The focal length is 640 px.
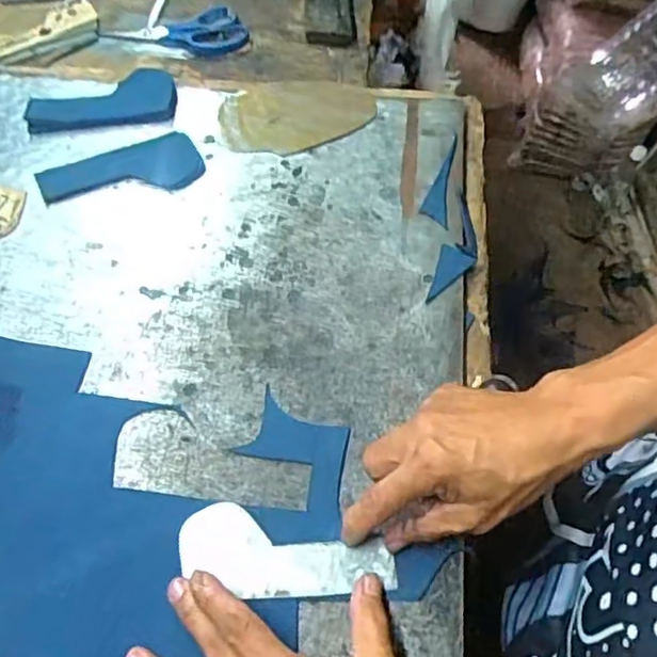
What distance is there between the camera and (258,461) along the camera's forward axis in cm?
43.8

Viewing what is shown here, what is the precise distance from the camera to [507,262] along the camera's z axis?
66.67 inches

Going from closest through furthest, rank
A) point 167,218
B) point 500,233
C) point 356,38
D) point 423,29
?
point 167,218, point 356,38, point 423,29, point 500,233

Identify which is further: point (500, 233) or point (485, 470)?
point (500, 233)

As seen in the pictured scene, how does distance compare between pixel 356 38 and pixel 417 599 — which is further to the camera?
pixel 356 38

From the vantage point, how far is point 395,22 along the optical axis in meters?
1.185

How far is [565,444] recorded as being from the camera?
356 millimetres

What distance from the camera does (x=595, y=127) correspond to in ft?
5.511

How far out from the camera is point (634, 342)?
0.370m

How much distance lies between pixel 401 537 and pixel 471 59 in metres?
2.075

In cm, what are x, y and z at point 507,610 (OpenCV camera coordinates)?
(13.0, 20.5, 46.1)

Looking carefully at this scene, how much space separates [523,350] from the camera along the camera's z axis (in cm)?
156.9

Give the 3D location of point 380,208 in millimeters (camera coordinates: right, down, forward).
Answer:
(44, -103, 547)

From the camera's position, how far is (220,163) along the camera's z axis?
57.7cm

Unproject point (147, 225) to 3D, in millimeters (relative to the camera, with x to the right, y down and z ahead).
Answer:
(-153, -87, 540)

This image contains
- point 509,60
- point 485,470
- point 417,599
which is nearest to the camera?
point 485,470

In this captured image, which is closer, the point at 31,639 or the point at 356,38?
the point at 31,639

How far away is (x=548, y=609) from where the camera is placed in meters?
0.411

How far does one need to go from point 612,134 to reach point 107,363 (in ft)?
5.218

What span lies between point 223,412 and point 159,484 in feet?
0.215

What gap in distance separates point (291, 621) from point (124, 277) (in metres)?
0.289

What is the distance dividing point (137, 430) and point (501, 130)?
1847 millimetres

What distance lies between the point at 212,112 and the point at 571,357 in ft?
4.047
